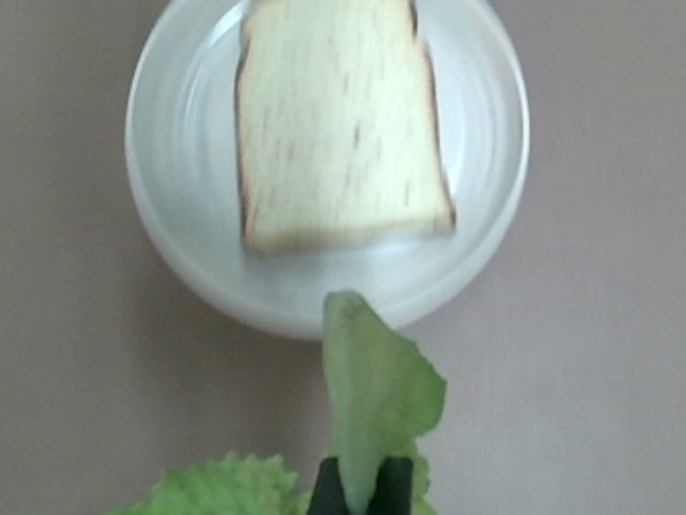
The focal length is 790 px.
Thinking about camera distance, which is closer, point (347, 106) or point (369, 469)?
point (369, 469)

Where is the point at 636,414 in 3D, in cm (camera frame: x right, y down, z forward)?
(15.6, 8.3, 40.7)

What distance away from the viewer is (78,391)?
1.385 ft

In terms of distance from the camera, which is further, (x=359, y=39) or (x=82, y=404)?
(x=82, y=404)

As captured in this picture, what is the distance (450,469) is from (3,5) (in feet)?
1.104

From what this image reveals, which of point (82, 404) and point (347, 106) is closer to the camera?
point (347, 106)

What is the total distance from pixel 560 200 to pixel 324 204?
0.408ft

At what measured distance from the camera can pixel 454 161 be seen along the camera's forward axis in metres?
0.401

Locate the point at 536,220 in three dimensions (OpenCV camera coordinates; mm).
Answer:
(103, -20, 409)

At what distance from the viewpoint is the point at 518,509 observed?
41.1 cm

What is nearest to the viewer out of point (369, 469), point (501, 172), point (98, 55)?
point (369, 469)

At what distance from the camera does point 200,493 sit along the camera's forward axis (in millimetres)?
188

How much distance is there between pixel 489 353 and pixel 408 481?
269 millimetres

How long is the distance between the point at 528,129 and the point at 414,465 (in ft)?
0.848

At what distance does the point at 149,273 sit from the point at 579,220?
0.226 meters

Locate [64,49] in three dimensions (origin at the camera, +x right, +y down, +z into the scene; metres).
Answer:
(-0.144, -0.109, 0.421)

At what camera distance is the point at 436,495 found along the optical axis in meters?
0.413

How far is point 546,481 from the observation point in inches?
16.15

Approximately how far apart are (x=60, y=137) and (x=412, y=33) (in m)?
0.190

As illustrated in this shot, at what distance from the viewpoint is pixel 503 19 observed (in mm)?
409

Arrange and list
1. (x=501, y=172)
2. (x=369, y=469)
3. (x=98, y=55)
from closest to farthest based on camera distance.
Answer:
(x=369, y=469)
(x=501, y=172)
(x=98, y=55)

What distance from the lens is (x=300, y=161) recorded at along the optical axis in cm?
39.9

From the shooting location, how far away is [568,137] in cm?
40.8
